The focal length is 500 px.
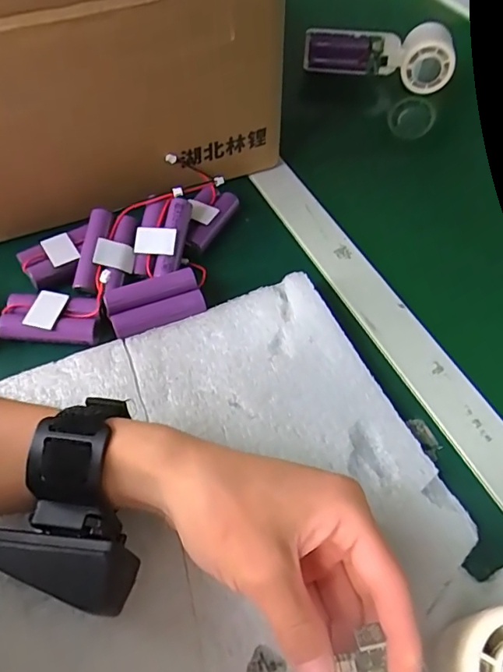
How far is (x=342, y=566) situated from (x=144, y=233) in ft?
0.87

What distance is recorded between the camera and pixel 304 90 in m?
0.63

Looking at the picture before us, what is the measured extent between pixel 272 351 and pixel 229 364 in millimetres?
30

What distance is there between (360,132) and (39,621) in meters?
0.61

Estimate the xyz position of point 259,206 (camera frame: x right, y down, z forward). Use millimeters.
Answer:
(7, -115, 447)

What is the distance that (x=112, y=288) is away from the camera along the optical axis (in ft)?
1.16

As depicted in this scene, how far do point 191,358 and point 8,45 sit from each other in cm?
21.5

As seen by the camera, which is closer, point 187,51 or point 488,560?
point 488,560

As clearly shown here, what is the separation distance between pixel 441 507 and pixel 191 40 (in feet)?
1.10

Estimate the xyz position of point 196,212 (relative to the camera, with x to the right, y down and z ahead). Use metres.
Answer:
(-0.044, -0.099, 0.402)

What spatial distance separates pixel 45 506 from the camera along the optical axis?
0.24 m

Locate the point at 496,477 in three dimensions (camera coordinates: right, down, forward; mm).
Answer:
(150, 87, 307)

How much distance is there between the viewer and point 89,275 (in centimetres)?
35.9

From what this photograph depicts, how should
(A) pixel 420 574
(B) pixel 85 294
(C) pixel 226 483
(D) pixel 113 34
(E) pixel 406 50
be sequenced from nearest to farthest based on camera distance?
(C) pixel 226 483
(A) pixel 420 574
(D) pixel 113 34
(B) pixel 85 294
(E) pixel 406 50

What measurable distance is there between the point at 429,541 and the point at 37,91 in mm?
365

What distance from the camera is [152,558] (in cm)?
26.1

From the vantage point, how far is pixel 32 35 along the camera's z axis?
0.29 metres

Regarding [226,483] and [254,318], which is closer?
[226,483]

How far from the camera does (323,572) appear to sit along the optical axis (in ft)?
0.77

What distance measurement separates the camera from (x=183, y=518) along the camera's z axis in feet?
0.69

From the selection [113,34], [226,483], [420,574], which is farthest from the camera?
[113,34]

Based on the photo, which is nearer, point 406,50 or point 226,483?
point 226,483

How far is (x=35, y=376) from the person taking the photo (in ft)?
1.07
